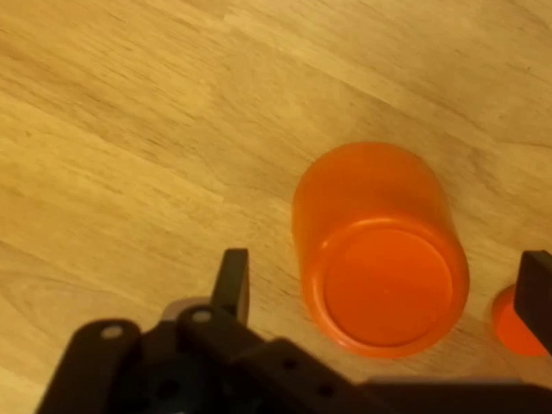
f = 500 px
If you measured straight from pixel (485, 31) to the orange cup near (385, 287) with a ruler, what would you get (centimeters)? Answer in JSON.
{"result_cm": 13.1}
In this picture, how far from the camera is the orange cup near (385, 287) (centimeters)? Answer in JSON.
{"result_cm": 16.2}
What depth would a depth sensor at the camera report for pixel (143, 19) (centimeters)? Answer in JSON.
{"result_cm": 23.4}
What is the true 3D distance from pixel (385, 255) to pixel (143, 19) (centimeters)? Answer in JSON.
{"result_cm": 15.9}
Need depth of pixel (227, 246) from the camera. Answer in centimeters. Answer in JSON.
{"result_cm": 26.1}
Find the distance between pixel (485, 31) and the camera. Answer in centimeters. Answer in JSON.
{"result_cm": 22.0}
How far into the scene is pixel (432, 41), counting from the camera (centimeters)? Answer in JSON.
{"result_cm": 22.3}
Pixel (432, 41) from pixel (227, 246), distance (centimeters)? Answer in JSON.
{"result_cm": 13.9}
